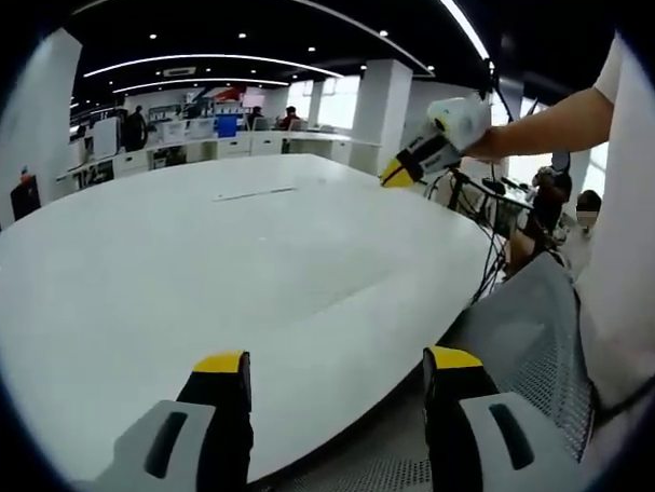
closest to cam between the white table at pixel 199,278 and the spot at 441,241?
The white table at pixel 199,278.
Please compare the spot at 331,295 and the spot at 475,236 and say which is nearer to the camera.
The spot at 331,295.
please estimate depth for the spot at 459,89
~330.0 cm.
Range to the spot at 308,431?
~15.3 cm.
